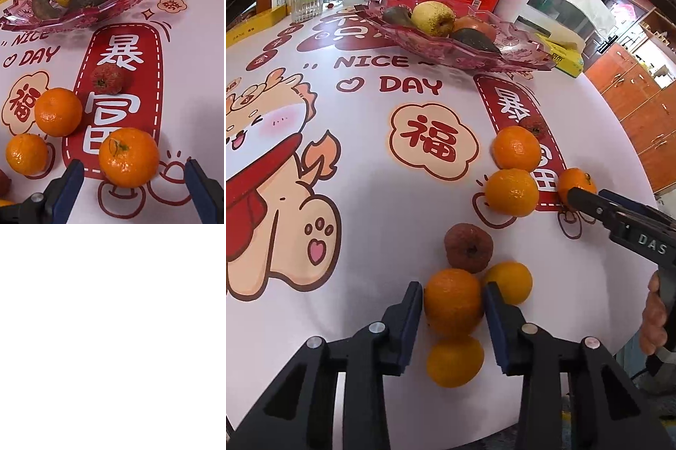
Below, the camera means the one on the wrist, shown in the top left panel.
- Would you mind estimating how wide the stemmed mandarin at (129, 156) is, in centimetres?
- About 4.2 cm, judging by the image.
